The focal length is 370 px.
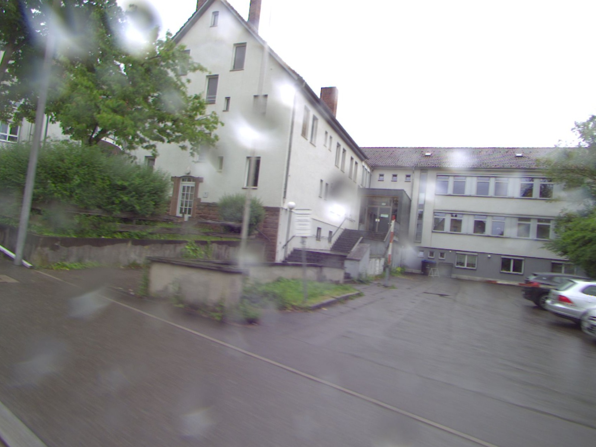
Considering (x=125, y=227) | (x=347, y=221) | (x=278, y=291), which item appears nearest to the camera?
(x=278, y=291)

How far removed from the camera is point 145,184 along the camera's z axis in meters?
11.1

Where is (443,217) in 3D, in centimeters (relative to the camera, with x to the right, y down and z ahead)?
(1338, -50, 3306)

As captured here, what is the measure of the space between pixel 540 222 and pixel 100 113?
119ft

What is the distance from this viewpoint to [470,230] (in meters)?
32.0

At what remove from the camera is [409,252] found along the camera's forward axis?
34.0 meters

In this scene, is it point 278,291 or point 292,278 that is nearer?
point 278,291

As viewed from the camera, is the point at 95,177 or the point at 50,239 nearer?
the point at 50,239

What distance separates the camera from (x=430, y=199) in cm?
3366

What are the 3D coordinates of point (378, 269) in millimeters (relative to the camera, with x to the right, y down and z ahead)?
(5115, 2828, 22907)

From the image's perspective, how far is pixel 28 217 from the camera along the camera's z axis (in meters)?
8.35

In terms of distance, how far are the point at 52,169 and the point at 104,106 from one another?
9.28ft

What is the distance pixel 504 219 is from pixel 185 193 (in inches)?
1036

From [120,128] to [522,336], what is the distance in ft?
38.6

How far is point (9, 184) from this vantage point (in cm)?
1002

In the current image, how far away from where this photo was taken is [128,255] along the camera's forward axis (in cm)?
1025

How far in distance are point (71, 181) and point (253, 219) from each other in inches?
318

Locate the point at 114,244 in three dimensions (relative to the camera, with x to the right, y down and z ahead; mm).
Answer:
(-4771, 540, 9856)

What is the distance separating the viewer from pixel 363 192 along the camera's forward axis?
3138cm

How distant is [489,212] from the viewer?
1241 inches

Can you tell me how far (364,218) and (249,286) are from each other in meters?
27.8

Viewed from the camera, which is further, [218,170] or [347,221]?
[347,221]

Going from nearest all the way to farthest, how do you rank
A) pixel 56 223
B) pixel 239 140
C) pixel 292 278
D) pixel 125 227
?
pixel 56 223 → pixel 125 227 → pixel 292 278 → pixel 239 140
